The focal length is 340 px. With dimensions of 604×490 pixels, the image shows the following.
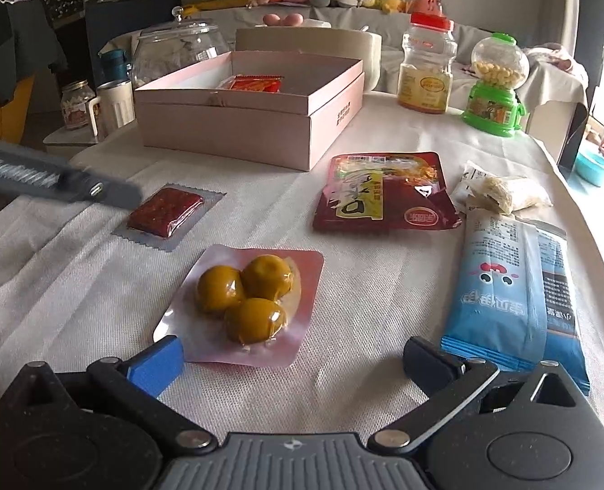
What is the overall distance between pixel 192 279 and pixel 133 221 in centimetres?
7.8

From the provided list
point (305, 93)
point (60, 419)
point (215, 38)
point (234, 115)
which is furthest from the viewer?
point (215, 38)

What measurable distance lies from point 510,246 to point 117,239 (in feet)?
0.865

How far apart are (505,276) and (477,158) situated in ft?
0.689

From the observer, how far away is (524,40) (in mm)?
1542

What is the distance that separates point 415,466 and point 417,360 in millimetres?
67

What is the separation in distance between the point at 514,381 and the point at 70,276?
0.235m

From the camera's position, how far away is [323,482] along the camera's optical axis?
4.4 cm

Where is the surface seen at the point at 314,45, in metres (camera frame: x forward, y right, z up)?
(0.439, 0.020, 0.297)

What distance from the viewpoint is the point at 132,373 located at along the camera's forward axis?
0.084m

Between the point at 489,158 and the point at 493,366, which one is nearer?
the point at 493,366

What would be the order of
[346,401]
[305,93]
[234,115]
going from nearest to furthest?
[346,401] → [234,115] → [305,93]

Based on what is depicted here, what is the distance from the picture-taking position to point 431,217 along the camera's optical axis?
0.685 ft

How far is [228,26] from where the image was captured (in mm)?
1983

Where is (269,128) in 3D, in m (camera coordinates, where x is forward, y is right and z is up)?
(0.274, -0.027, 0.100)

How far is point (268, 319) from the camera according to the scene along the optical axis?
0.501ft

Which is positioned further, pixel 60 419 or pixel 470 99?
pixel 470 99

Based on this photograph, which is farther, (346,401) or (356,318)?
(356,318)

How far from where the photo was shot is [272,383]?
137 millimetres

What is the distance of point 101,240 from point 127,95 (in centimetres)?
63.9

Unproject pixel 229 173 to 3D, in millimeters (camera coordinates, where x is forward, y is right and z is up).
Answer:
(281, -62, 62)

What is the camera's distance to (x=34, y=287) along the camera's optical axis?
6.75 inches

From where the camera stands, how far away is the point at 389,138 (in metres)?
0.348
